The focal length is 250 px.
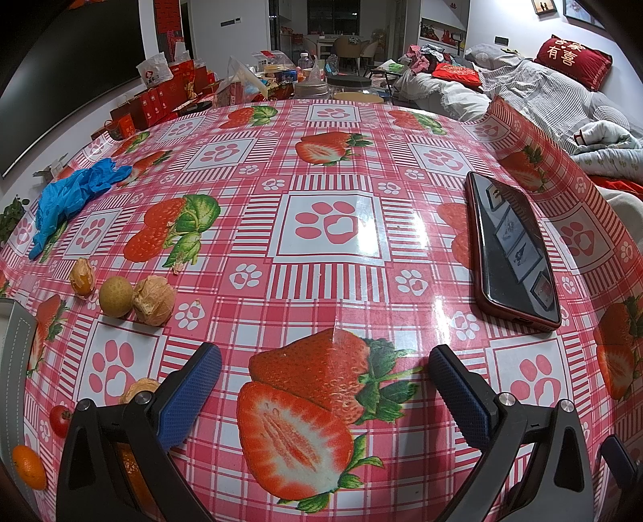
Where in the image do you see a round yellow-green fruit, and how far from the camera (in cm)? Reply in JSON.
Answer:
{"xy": [115, 298], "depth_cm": 13.5}

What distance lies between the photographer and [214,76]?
7.597 feet

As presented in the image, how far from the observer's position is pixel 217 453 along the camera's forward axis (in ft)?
0.344

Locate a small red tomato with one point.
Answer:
[60,420]

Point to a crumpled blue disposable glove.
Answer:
(68,200)

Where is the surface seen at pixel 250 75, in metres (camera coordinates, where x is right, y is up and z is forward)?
(-0.228, 0.615, 0.561)

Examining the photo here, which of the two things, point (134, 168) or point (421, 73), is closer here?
point (134, 168)

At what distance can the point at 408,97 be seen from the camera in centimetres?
206.1

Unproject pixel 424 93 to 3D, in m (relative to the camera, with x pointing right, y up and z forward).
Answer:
(0.890, 1.582, 1.616)

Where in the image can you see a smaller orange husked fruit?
[82, 276]

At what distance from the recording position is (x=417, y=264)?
189 millimetres

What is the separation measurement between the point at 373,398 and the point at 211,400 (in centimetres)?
9.7

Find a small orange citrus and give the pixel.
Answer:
(28, 465)

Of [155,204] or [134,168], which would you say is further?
[134,168]

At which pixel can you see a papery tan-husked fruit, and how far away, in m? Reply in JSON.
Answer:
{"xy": [154, 300], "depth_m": 0.138}

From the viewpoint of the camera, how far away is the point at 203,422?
0.378ft

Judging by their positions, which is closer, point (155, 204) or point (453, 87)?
point (155, 204)

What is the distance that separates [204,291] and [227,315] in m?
0.031

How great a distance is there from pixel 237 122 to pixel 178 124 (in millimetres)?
176

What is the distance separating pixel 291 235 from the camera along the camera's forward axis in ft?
0.680

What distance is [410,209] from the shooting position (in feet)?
0.757

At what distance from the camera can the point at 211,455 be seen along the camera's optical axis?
0.104 meters

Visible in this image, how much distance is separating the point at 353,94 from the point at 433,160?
42.8 cm
